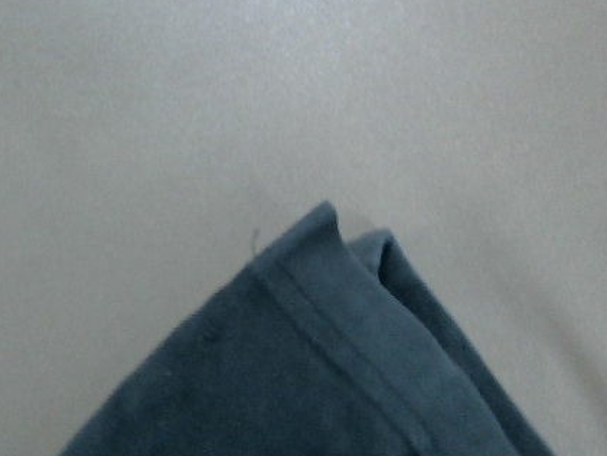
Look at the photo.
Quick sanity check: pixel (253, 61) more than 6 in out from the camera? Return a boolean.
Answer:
true
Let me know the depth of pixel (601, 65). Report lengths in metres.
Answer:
0.204 m
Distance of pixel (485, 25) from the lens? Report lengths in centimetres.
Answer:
20.5 cm
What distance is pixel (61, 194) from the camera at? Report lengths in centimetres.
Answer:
19.8 cm
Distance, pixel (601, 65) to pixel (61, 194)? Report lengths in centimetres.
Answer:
16.7 cm
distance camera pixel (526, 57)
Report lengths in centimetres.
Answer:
20.4 cm
